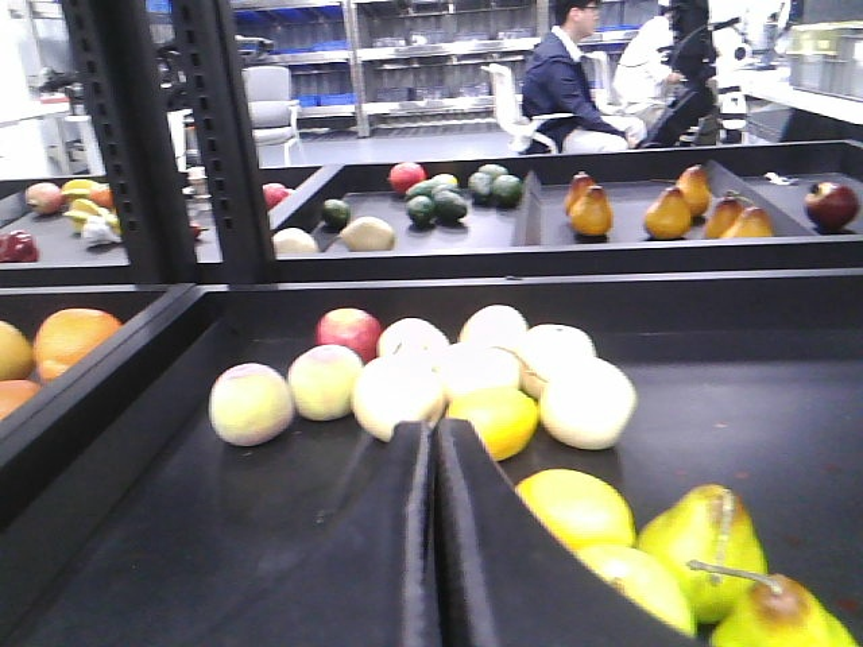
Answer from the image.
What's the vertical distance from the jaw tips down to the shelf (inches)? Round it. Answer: about 11 in
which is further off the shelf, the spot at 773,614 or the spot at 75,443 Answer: the spot at 773,614
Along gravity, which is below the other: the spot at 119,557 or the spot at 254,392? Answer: the spot at 119,557
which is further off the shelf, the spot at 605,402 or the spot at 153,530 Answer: the spot at 605,402
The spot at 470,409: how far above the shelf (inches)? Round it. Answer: about 2 in
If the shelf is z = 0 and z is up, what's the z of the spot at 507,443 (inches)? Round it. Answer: about 1 in
